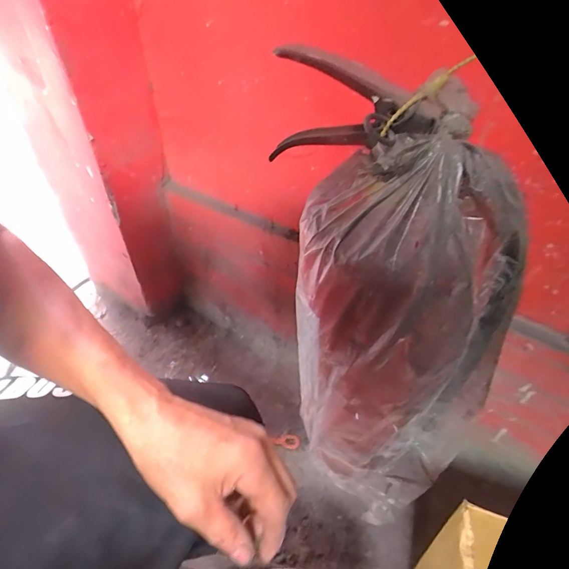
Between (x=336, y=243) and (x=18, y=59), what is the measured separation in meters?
0.533

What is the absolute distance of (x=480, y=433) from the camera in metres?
0.505

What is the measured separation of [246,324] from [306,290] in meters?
0.426

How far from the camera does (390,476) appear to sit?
454 millimetres

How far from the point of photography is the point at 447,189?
21.4 centimetres

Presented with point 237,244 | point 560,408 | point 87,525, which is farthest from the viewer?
point 237,244

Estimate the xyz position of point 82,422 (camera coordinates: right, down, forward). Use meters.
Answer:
(-0.185, 0.127, 0.320)

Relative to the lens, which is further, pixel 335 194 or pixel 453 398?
pixel 453 398

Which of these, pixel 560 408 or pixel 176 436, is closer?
pixel 176 436

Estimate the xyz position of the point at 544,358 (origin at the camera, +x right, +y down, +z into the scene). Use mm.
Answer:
(305, 87, 410)

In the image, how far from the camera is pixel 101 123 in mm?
472

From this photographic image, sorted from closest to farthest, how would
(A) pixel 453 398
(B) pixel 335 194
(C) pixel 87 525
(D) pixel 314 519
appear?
(B) pixel 335 194
(C) pixel 87 525
(A) pixel 453 398
(D) pixel 314 519

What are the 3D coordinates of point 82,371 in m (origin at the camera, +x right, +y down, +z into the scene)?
(-0.159, 0.069, 0.277)

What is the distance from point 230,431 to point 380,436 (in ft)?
0.563

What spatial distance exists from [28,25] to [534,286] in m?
0.666

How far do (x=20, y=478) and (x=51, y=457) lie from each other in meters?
0.024

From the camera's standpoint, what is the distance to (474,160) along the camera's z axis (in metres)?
0.222

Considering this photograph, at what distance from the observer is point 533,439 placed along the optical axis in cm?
46.6

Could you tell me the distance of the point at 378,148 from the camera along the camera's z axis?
0.703 ft

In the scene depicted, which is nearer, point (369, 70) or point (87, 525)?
point (369, 70)

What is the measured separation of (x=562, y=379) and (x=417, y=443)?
0.183m

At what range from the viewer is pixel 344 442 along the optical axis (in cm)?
37.0

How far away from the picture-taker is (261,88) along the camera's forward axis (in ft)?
1.357
